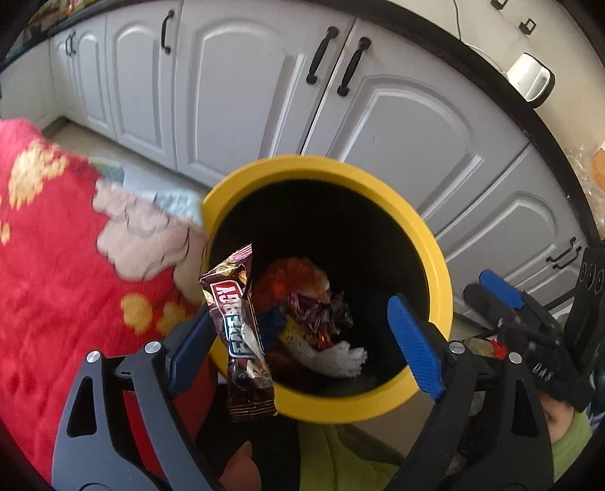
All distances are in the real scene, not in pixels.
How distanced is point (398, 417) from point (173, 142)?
3.349 feet

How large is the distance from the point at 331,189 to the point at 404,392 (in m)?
0.235

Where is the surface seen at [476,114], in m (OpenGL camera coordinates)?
(0.310, 0.224, -0.281)

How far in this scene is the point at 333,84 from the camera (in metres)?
0.355

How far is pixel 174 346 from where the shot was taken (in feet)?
0.232

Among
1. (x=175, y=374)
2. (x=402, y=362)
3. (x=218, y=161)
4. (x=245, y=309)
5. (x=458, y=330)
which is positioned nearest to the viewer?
(x=175, y=374)

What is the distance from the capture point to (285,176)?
25.2 centimetres

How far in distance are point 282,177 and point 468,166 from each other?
37.9 cm

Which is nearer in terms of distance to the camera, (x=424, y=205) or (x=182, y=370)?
(x=182, y=370)

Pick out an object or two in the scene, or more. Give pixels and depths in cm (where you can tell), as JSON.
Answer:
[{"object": "brown snack wrapper", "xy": [242, 332], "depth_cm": 9.0}, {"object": "red flowered blanket", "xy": [49, 246]}, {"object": "purple foil wrapper", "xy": [317, 313], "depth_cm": 36.4}, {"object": "orange bag", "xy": [287, 279], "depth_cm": 33.6}]

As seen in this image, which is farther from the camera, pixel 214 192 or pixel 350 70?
pixel 350 70

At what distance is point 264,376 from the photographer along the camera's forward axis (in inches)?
3.35

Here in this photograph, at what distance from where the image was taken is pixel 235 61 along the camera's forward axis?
0.365 metres

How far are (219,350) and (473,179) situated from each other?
515mm

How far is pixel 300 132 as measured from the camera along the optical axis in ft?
1.513

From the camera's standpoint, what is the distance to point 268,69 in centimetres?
36.7

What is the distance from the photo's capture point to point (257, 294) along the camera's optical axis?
31.3 centimetres

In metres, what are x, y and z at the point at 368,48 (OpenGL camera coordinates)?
(0.109, 0.320, -0.277)
